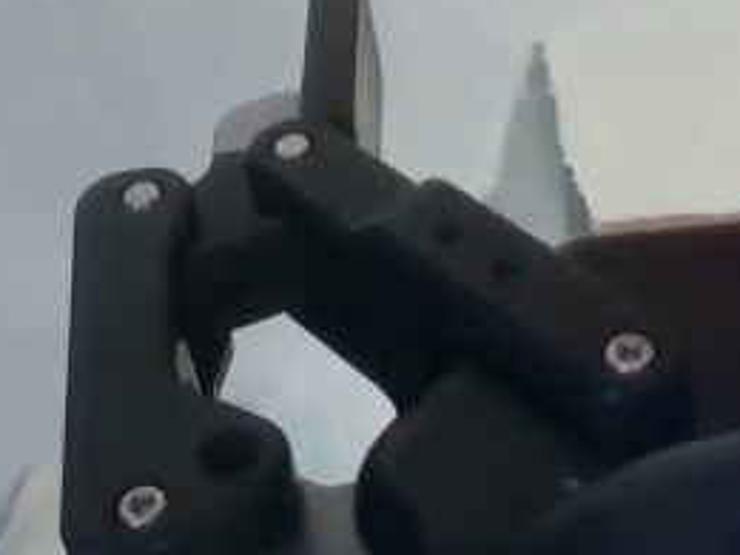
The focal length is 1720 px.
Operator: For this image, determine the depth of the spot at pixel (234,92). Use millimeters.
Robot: 612 mm
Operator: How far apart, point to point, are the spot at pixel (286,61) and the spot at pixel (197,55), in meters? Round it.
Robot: 0.03 m
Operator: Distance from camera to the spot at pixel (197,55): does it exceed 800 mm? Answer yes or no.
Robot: no
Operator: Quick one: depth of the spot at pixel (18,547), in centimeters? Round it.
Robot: 81 cm
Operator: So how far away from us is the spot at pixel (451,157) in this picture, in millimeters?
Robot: 635 mm
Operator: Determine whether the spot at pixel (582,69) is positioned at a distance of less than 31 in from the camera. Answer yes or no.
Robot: yes
